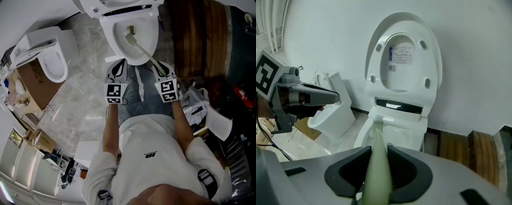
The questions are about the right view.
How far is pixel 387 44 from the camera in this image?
1.242 ft

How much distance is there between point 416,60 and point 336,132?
1084 mm

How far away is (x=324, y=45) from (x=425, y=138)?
1.633 meters

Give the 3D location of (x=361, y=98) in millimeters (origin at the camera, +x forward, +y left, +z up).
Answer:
(997, 294, 60)

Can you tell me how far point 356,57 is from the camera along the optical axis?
65.2cm

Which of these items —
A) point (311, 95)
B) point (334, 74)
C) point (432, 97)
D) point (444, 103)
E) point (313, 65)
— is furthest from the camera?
point (313, 65)

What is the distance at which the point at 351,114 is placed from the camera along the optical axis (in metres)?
1.012

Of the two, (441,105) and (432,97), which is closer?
(432,97)

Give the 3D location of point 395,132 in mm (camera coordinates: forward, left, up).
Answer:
(597, -100, -238)

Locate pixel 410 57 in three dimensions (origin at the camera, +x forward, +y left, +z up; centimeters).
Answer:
(39.3, -14.7, 25.2)

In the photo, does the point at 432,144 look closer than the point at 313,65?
Yes

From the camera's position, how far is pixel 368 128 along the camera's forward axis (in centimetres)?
51.0

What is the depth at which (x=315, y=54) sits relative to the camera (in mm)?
856

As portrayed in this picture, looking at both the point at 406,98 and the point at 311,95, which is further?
the point at 406,98

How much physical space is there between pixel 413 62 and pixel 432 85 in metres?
0.170

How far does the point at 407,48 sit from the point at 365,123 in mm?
555

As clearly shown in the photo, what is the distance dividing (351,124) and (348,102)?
1.187ft

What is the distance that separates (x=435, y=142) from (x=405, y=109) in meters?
0.643

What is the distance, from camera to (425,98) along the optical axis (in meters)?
0.364

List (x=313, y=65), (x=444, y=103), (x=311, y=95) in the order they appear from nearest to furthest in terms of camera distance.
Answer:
(x=311, y=95), (x=444, y=103), (x=313, y=65)

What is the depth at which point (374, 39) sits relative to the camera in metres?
0.386

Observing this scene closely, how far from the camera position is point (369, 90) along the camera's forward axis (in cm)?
49.6

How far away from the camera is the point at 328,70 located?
95.6 centimetres
